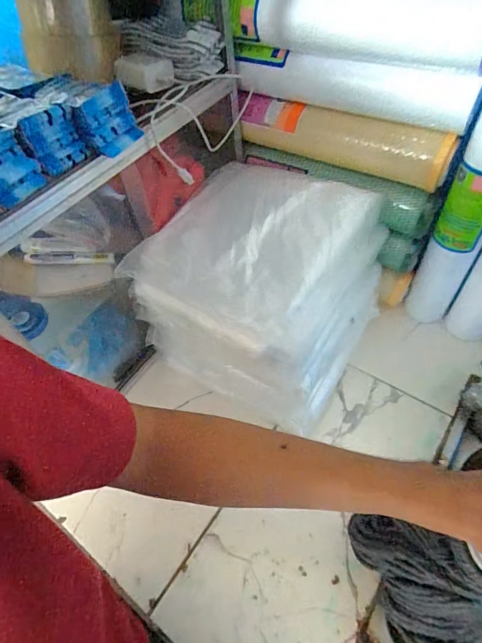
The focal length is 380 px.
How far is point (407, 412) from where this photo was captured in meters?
0.521

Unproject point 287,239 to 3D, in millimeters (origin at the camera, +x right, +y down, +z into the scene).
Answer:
(53, -93, 432)

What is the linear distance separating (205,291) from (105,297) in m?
0.144

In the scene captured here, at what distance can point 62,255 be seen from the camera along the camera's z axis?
0.499m

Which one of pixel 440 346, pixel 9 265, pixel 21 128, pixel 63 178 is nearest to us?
pixel 21 128

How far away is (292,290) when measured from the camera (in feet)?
1.289

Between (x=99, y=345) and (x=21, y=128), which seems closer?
(x=21, y=128)

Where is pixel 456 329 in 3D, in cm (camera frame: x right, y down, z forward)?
(32.9, 1.2, 57.9)

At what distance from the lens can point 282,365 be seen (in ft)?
1.372

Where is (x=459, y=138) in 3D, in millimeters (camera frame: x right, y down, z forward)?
(235, -197, 407)

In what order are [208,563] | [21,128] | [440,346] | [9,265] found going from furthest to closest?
[440,346] > [9,265] > [208,563] > [21,128]

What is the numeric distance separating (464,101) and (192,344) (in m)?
0.395

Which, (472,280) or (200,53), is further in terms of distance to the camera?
(472,280)

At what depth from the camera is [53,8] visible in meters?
0.407

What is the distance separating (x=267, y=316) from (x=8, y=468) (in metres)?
0.249

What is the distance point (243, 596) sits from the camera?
1.358 feet

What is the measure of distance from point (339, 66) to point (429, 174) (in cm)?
15.7

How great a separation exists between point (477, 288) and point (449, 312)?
0.180 feet

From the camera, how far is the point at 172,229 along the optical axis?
1.551ft

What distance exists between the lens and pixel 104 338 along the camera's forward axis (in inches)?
20.64

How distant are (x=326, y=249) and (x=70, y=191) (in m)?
0.267

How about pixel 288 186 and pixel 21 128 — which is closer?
pixel 21 128

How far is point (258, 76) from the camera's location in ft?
1.588
